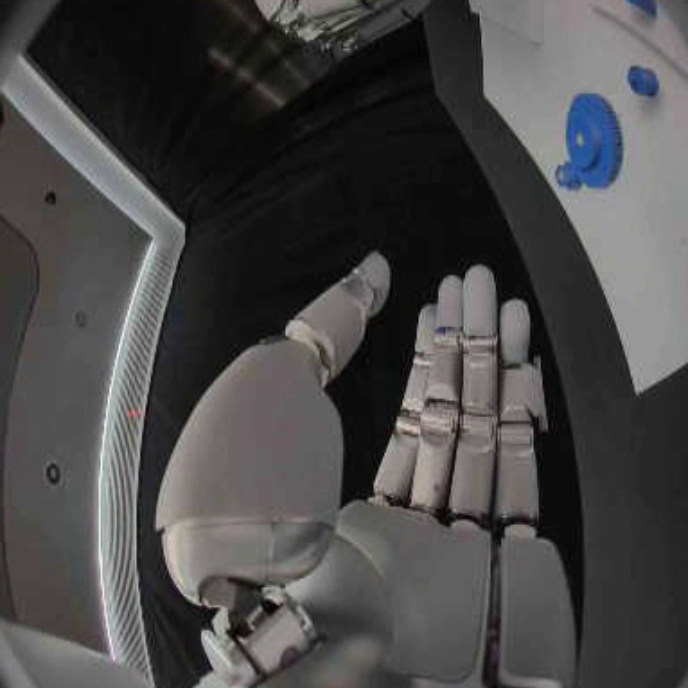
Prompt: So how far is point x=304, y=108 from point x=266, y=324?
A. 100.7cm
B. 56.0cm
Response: A

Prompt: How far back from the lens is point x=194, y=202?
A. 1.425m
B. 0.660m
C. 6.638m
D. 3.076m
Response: A

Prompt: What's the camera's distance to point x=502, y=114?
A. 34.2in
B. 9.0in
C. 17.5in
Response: B

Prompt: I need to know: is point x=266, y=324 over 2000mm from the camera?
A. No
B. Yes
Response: A

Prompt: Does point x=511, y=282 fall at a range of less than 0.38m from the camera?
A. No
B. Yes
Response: A

